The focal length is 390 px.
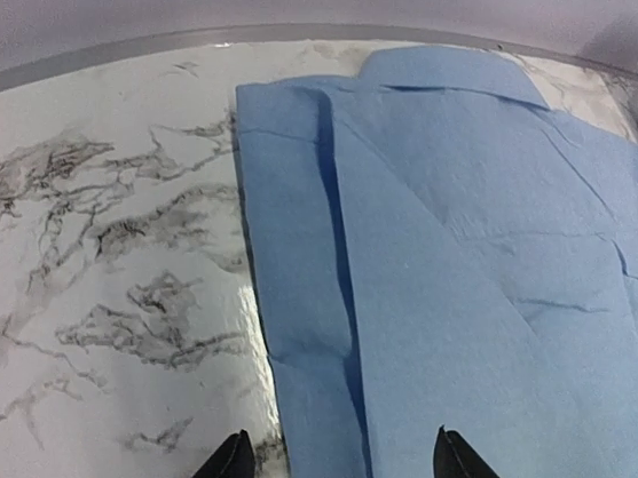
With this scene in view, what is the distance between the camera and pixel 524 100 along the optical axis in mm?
237

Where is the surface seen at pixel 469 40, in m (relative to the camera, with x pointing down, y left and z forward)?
(-0.168, -0.123, 0.279)

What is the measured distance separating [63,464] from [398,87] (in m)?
0.27

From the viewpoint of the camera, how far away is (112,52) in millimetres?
205

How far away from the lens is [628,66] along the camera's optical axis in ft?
1.21

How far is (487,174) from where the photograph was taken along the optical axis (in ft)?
0.73

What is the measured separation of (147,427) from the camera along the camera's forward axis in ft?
0.48

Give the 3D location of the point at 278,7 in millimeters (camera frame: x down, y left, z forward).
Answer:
(-160, 29, 234)

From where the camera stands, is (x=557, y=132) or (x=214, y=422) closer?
(x=214, y=422)

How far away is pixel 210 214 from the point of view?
7.24 inches

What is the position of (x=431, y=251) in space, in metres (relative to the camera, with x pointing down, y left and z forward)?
(0.006, -0.056, 0.189)

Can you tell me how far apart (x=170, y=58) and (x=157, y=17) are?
0.04 metres

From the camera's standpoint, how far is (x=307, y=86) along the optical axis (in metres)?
0.18

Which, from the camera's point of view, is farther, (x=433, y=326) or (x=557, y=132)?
(x=557, y=132)

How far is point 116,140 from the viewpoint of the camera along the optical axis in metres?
0.19

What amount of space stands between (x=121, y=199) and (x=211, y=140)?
5.6 cm

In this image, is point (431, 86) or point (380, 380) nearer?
point (380, 380)

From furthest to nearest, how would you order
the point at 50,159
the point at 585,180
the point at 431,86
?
the point at 585,180 > the point at 431,86 > the point at 50,159

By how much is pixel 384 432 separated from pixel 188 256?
120mm

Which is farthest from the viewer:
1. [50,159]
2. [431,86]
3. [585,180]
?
[585,180]

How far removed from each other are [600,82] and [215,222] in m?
0.42

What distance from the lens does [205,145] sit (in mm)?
195
